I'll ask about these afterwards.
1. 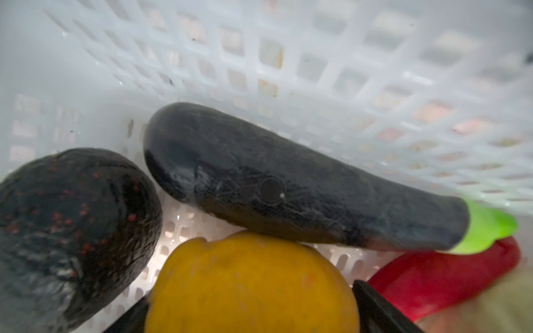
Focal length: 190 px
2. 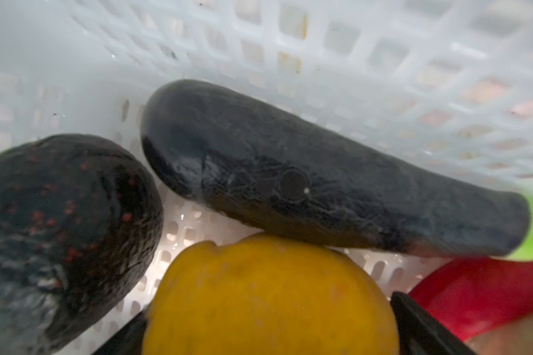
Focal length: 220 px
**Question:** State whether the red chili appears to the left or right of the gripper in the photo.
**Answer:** Right

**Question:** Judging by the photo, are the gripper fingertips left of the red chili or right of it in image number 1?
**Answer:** Left

